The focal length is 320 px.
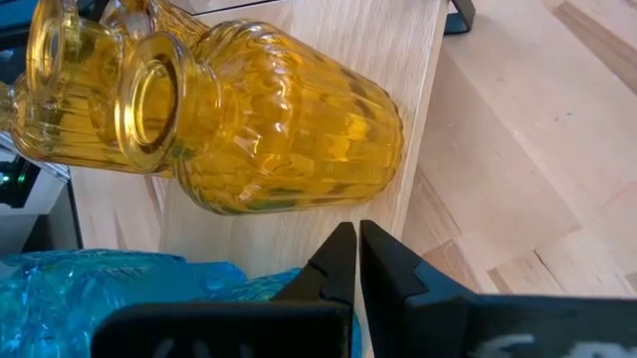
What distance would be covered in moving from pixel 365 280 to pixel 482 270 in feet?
0.34

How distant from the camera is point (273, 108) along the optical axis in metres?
0.08

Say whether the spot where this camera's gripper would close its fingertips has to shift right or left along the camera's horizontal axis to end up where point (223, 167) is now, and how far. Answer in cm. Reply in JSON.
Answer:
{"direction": "left", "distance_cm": 3.7}

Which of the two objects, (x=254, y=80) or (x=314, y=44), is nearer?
(x=254, y=80)

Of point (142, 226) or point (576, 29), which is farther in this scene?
point (142, 226)

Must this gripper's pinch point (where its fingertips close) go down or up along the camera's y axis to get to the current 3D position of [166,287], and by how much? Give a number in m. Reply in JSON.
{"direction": "down", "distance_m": 0.037}

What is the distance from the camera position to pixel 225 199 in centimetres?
8.8

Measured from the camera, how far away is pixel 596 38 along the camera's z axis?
5.50 inches

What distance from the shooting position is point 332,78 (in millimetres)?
99

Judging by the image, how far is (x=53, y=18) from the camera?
10.6 cm

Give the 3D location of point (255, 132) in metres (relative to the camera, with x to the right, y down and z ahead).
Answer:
(-0.018, -0.012, 0.081)

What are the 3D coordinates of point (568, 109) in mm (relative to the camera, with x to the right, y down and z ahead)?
(110, -31, 144)

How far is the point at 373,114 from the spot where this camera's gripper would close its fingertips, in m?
0.04

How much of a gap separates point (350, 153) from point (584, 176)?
11.1 centimetres

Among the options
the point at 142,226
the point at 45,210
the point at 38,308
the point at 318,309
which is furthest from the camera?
the point at 45,210

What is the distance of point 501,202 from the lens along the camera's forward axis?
0.16 meters

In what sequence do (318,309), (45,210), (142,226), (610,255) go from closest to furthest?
1. (318,309)
2. (610,255)
3. (142,226)
4. (45,210)

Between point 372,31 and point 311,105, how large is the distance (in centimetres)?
8.9

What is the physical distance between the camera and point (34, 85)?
0.370 ft

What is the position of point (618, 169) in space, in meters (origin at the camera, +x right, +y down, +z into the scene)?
(0.123, -0.004, 0.134)

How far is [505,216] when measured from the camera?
0.519 feet

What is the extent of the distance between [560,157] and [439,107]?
0.06 meters

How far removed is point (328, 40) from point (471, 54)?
2.98 inches

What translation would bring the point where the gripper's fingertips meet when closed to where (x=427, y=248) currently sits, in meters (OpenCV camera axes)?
(0.047, 0.020, 0.071)

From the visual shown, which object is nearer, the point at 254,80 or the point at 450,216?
the point at 254,80

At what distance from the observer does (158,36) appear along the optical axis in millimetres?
79

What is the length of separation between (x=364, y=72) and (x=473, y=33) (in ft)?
0.21
